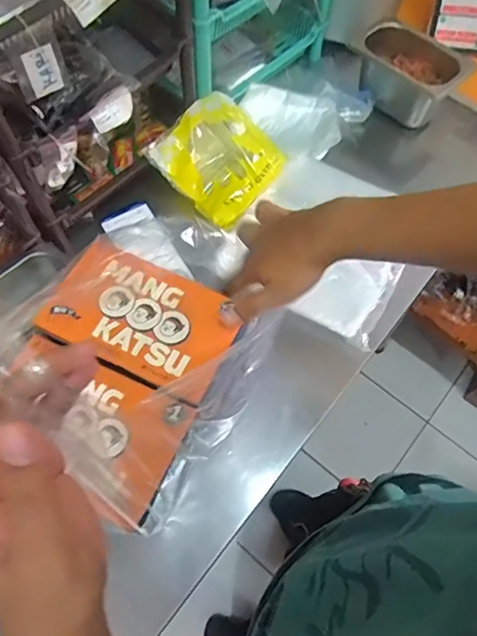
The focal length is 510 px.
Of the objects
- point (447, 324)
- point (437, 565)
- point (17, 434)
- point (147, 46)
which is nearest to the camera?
point (17, 434)

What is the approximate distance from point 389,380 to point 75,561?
1.490m

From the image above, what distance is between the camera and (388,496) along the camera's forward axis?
51.5cm

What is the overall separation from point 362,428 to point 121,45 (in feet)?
3.958

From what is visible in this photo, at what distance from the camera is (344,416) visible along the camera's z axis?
5.050ft

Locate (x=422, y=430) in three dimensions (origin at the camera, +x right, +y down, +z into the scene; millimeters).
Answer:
(560, 341, 1549)

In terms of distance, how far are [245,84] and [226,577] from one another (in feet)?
3.924

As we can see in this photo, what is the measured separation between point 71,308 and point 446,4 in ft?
2.929

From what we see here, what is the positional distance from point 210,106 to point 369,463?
1.139 metres

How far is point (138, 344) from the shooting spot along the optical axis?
463mm

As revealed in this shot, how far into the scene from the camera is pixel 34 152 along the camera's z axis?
57.9cm

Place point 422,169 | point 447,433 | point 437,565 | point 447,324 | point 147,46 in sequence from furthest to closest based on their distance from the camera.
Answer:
point 447,433, point 447,324, point 422,169, point 147,46, point 437,565

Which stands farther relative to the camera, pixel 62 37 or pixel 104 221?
pixel 104 221

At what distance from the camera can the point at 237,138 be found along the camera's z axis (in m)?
0.745

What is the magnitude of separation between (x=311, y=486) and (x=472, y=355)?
1.905ft

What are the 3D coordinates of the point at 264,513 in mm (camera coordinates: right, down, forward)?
(73, 539, 1406)

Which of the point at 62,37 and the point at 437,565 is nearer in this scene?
the point at 437,565

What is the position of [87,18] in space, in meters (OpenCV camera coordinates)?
(-0.146, -0.289, 0.492)

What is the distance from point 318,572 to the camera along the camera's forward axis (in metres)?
0.378

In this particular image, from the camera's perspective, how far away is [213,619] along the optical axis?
1.296 meters

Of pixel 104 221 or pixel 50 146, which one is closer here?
pixel 50 146

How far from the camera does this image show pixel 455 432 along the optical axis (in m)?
1.543

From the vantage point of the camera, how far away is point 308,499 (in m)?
1.414
